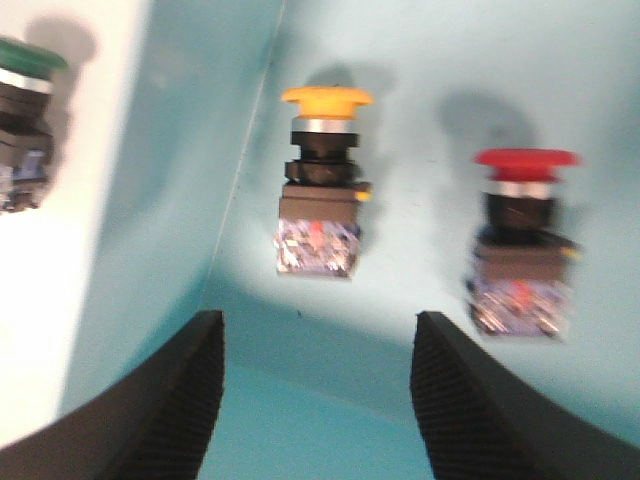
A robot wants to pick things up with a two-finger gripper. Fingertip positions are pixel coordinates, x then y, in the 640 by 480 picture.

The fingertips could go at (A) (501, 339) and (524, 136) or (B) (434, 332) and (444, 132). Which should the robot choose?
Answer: A

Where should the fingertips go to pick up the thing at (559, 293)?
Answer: [[443, 238], [586, 241]]

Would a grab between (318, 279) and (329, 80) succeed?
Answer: Yes

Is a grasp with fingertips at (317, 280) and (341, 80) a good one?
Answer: Yes

